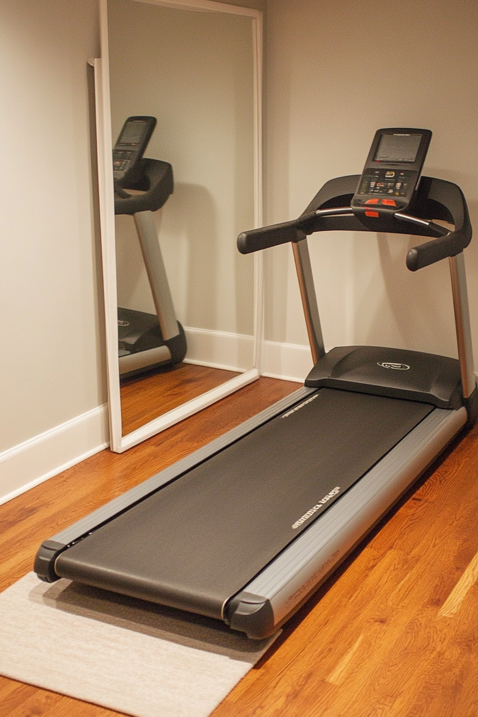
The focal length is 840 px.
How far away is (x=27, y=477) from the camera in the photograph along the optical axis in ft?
10.9

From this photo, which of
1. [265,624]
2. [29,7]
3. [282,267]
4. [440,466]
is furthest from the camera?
[282,267]

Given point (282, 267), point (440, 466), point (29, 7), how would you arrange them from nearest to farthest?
point (29, 7)
point (440, 466)
point (282, 267)

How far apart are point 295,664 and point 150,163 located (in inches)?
86.8

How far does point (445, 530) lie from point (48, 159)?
79.6 inches

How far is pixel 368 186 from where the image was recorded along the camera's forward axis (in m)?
3.68

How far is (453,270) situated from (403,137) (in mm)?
644

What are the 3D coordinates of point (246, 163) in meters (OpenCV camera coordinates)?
(0.04, -1.01, 4.35)

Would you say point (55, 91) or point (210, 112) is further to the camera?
point (210, 112)

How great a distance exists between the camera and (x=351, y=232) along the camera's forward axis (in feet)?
14.3

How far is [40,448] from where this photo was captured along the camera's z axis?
3367 millimetres

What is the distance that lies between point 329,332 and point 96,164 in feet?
5.47

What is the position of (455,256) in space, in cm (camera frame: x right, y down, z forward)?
(92, -43, 359)

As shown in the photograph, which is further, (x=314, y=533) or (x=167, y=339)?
(x=167, y=339)

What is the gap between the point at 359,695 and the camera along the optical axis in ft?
7.28

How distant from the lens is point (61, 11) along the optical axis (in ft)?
10.3

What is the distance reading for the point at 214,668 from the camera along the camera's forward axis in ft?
7.56

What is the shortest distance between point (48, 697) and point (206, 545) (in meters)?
0.63

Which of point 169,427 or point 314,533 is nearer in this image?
point 314,533

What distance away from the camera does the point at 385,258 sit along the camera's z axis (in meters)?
4.27

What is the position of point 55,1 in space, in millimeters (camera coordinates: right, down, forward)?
(-684, -1333, 3098)

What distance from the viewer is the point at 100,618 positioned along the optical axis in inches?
99.0

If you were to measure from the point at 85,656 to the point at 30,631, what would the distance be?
21cm
